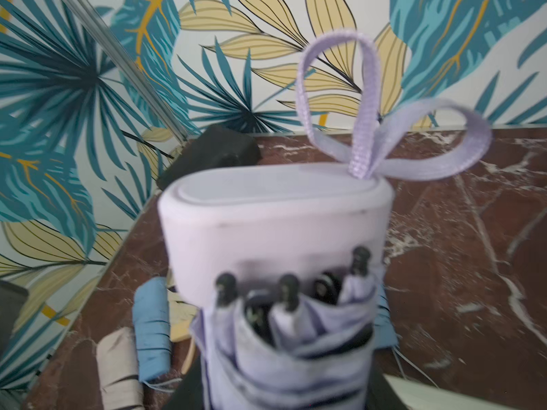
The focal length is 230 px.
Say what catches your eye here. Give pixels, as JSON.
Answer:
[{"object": "handle cap", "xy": [276, 227]}]

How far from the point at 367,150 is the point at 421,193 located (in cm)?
43.7

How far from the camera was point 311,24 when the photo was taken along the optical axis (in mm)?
446

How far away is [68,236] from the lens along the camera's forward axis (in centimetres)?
59.3

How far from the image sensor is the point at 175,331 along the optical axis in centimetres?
42.6

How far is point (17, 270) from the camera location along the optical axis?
0.519 m

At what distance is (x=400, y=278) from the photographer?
36.8 cm

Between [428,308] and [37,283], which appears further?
[37,283]

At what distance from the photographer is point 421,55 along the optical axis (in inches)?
16.66

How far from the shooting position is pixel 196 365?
0.265ft

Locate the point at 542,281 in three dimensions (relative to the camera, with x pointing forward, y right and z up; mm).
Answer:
(307, 374, -100)

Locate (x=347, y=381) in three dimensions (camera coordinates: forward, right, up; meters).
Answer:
(0.061, 0.020, -0.044)

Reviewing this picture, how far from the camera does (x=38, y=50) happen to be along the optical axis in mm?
511

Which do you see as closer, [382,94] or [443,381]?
[443,381]

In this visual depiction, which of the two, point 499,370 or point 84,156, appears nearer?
point 499,370

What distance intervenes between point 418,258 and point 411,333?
0.109 m

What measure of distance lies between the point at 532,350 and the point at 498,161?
0.971 ft

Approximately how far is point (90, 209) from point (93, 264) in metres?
0.142
